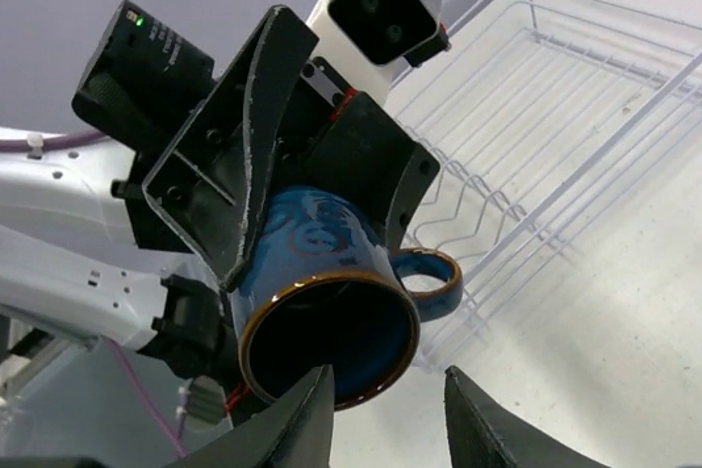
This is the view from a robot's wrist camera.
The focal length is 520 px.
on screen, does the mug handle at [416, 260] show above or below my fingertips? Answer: above
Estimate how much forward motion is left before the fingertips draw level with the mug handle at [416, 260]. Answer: 6.2 cm
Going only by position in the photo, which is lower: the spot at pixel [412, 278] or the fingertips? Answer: the fingertips
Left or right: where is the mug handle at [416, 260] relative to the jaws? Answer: right
